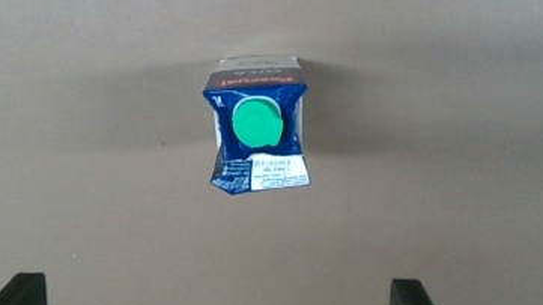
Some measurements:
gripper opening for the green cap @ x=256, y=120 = 3.2 centimetres
